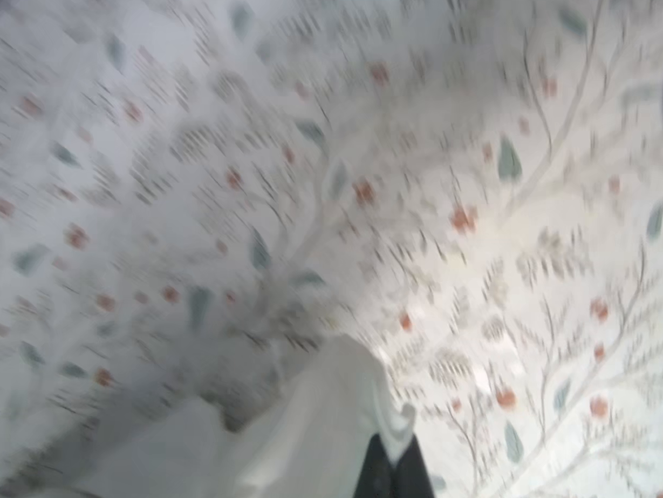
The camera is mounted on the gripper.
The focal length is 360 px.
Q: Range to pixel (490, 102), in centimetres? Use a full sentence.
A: Pixel (490, 102) sits 25.1 centimetres from the camera.
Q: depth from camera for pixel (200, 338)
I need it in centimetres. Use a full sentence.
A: Pixel (200, 338) sits 29.2 centimetres from the camera.
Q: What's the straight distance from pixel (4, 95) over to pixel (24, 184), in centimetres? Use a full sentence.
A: The distance of pixel (4, 95) from pixel (24, 184) is about 8.7 centimetres.
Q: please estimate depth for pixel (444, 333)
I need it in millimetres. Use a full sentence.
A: The distance between the lens and pixel (444, 333) is 239 millimetres.
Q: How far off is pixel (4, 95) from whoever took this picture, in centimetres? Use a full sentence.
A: Pixel (4, 95) is at a depth of 38.4 centimetres.
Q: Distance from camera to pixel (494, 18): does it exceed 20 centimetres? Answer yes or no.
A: yes
